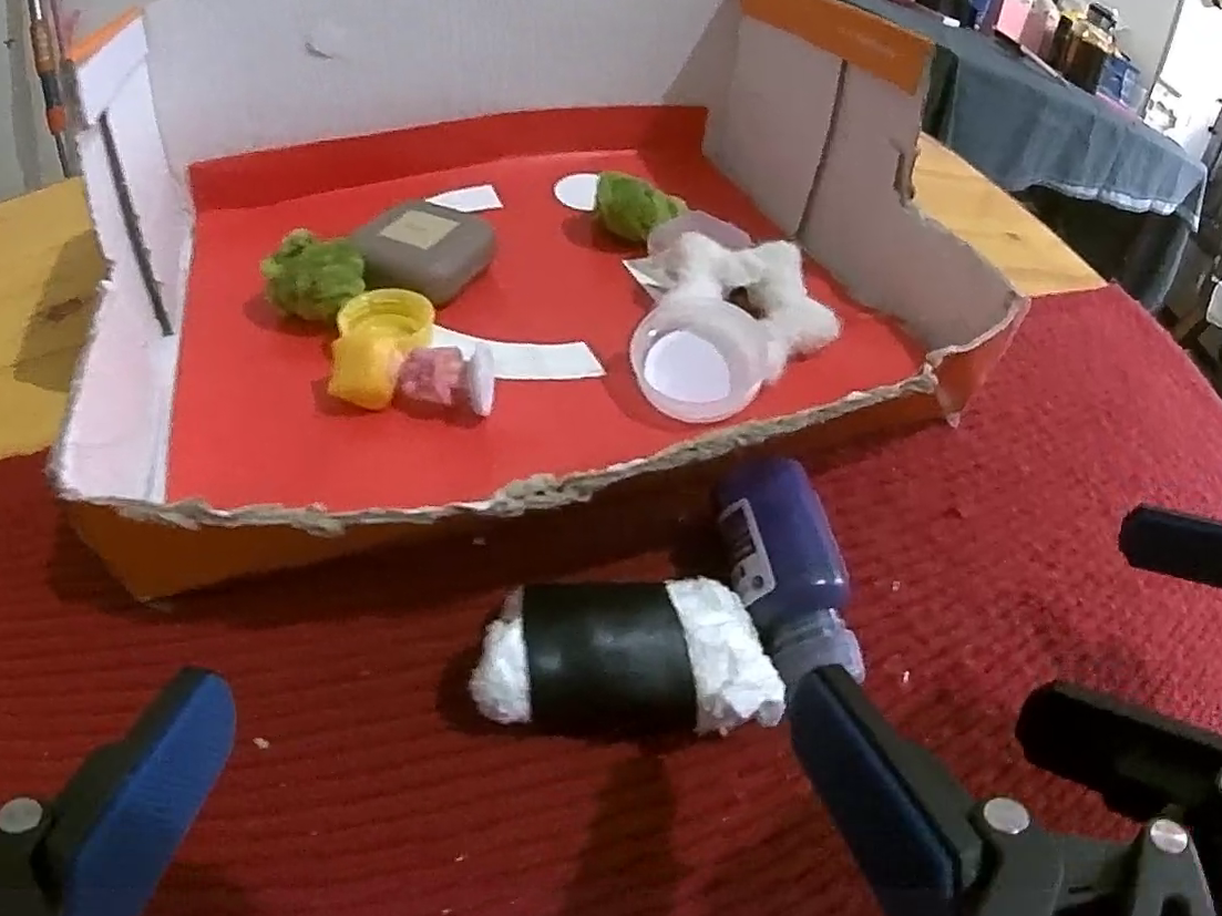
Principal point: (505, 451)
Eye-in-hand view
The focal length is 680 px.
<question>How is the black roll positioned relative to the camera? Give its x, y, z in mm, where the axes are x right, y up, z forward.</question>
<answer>(20, -38, 132)</answer>
